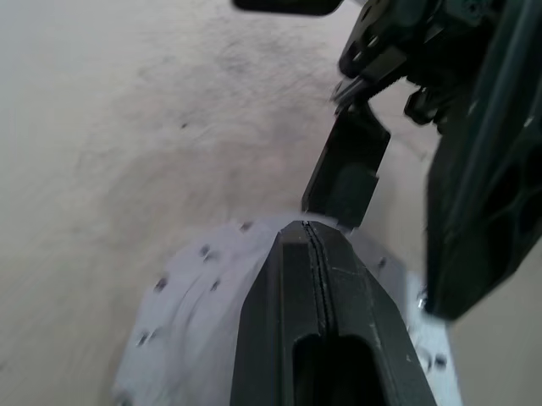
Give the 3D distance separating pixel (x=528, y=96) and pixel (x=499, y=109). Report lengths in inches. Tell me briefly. The distance from pixel (x=528, y=96) to pixel (x=499, y=109) is 0.2 in.
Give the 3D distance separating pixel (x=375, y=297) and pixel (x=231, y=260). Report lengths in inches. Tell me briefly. The distance from pixel (x=375, y=297) to pixel (x=231, y=260) is 1.9 in.
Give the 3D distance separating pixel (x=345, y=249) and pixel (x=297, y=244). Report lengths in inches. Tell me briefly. The distance from pixel (x=345, y=249) to pixel (x=297, y=244) is 0.4 in.
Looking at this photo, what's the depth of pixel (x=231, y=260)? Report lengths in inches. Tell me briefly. The scene depth at pixel (x=231, y=260) is 4.0 in.
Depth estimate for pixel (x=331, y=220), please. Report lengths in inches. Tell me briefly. By my estimate, pixel (x=331, y=220) is 4.9 in from the camera.
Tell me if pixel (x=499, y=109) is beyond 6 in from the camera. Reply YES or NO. NO
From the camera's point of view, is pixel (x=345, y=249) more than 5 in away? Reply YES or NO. NO
